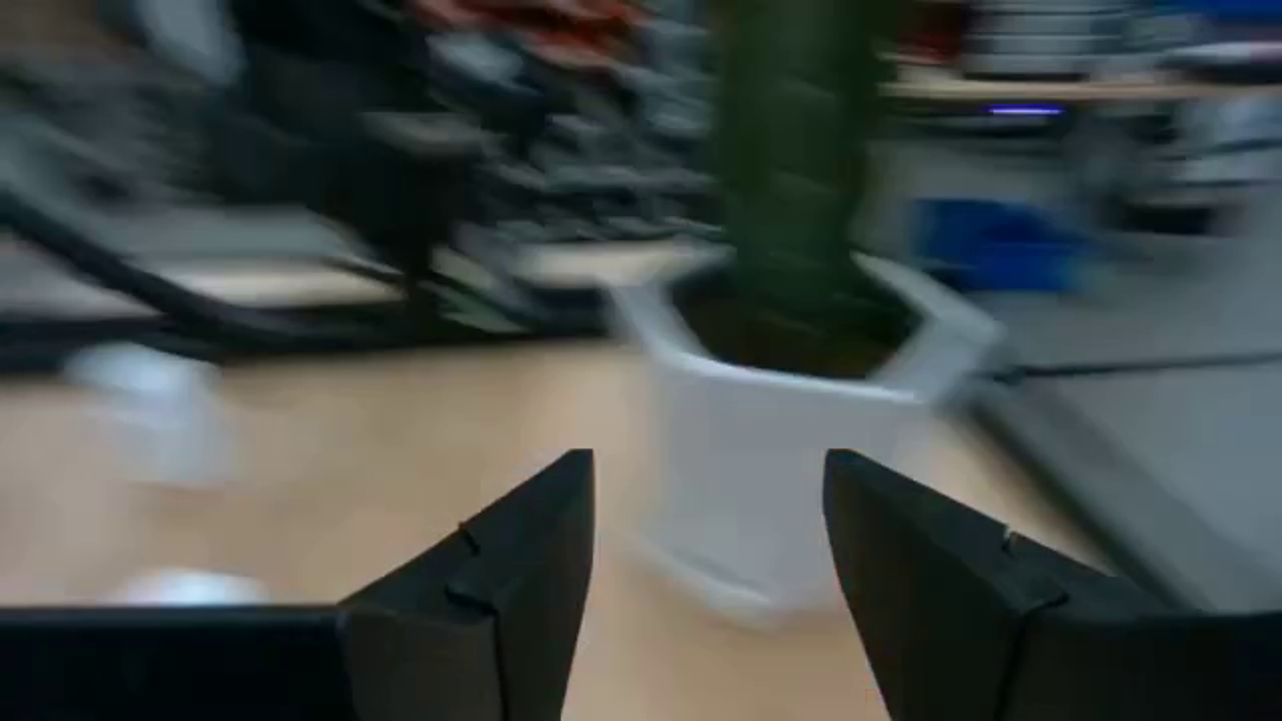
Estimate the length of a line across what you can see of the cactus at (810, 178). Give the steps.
Actual size ≈ 5.2 cm
Edges: (720, 178), (868, 178)
Size in the image = 868 − 720 = 148 px
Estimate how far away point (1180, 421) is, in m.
1.76
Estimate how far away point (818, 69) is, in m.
0.20
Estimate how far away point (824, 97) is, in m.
0.20
